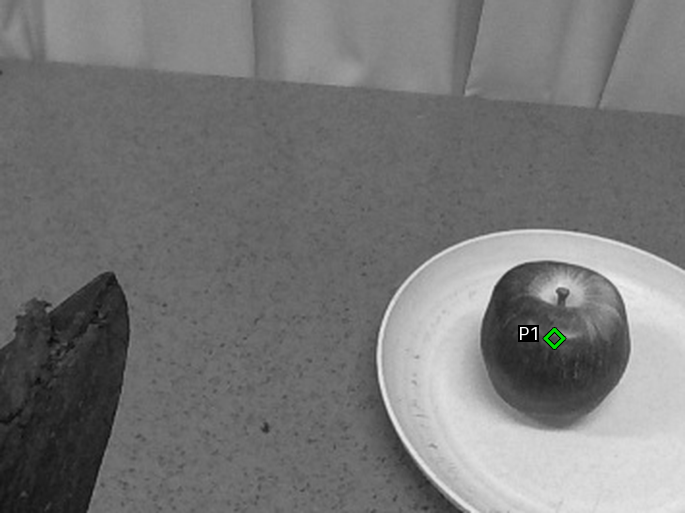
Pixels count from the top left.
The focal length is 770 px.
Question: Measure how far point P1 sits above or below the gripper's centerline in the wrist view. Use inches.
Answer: Down: 7.8 inches

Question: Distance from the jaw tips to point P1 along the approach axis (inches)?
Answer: 7.9 inches

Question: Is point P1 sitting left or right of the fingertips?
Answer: Right

